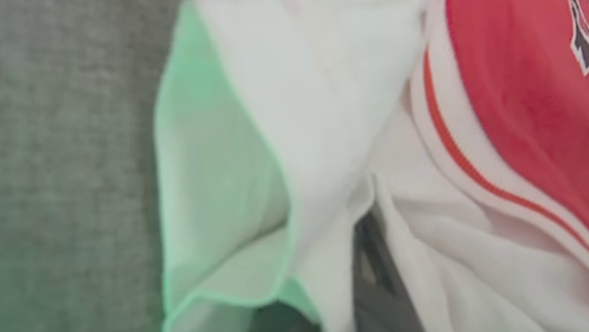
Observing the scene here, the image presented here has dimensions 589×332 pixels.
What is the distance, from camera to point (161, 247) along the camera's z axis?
0.081 meters

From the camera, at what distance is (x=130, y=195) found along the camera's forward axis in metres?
0.078

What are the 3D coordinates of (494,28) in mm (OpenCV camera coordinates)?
(53, -36, 127)

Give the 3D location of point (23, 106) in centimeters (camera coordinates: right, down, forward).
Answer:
(-3.5, -0.8, 6.9)

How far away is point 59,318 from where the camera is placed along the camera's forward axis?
2.84 inches

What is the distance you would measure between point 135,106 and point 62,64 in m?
0.011

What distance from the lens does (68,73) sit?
72 mm

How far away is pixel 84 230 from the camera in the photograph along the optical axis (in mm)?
74

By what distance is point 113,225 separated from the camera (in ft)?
0.250

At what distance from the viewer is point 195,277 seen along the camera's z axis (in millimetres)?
81

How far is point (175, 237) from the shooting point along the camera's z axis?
8.0cm

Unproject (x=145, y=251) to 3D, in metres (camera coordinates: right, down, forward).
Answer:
(-0.022, 0.013, 0.079)

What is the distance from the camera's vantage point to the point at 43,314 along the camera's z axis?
7.1 cm
